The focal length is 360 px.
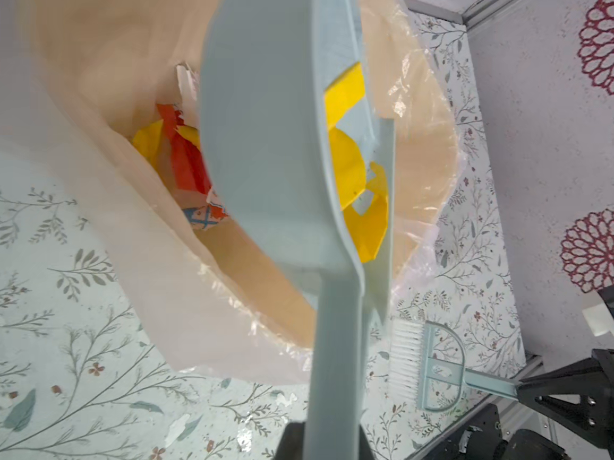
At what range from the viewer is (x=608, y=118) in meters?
0.638

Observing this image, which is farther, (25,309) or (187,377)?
(187,377)

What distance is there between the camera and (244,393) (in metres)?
0.425

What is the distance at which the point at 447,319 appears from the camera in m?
0.633

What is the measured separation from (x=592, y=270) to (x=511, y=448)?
387 mm

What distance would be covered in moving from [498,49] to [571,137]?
0.243 meters

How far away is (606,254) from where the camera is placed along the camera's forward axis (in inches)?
26.28

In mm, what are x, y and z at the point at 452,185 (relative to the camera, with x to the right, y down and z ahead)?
(103, -29, 249)

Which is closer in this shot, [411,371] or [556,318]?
[411,371]

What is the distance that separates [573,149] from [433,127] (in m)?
0.616

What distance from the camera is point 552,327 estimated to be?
30.13 inches

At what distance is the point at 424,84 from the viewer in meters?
0.254

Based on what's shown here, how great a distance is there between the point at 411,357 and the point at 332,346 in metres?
0.382

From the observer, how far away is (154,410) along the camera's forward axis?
374 mm

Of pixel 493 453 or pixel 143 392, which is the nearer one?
pixel 143 392

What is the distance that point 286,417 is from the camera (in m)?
0.448

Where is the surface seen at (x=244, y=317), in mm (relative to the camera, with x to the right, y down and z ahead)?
(-28, 37, 163)
